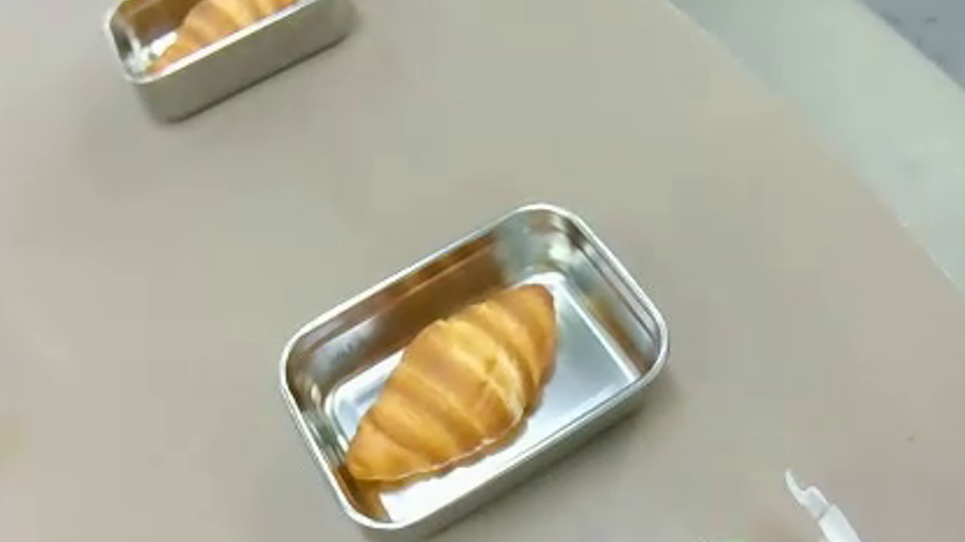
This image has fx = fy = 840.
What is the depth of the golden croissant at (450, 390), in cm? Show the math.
True span ≈ 12.1 cm
Edge pixels: (351, 440), (553, 340)
Span in pixels = √((553 - 351)² + (440 - 340)²) = 225 px
Distance from the camera = focal length × true span / span in pixels = 840 × 12.1 / 225 = 45.2 cm
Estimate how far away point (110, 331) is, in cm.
54.5
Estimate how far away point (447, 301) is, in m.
0.48
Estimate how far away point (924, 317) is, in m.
0.44
